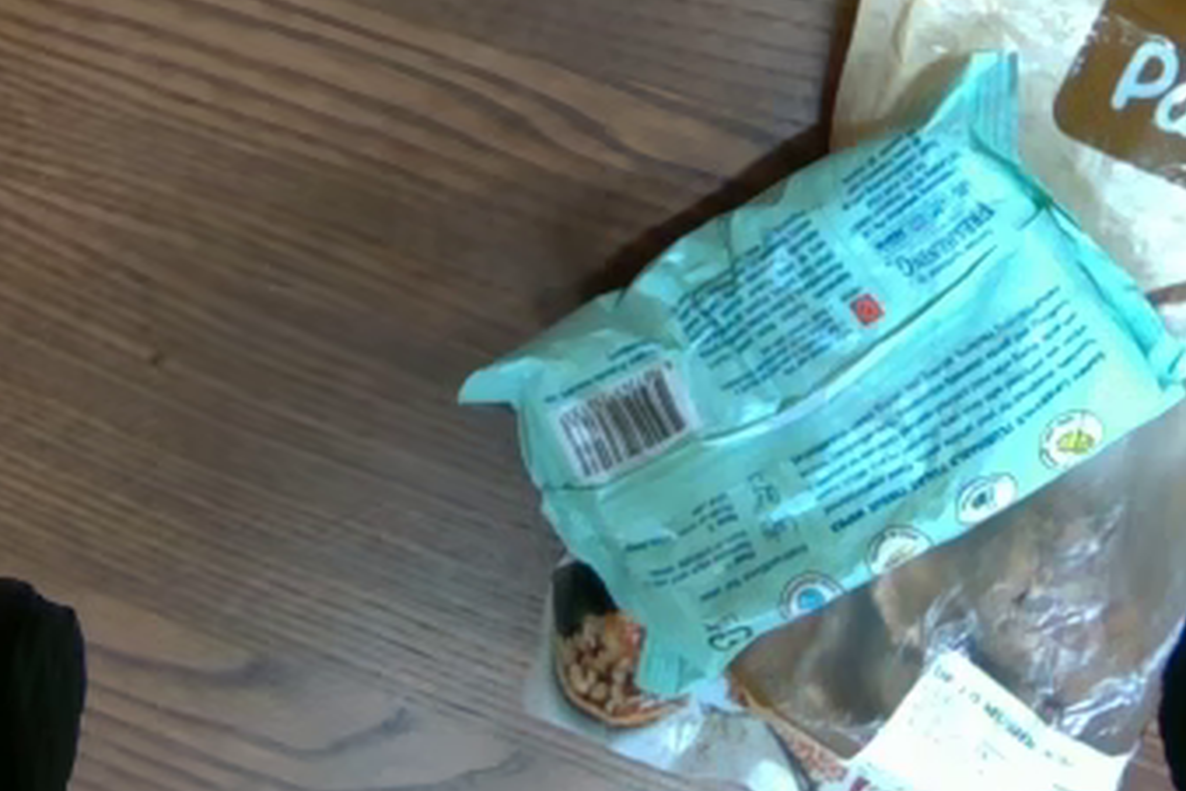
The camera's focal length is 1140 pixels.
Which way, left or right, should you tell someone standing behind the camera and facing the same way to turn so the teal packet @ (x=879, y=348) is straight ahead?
right
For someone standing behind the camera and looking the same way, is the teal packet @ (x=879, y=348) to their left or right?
right
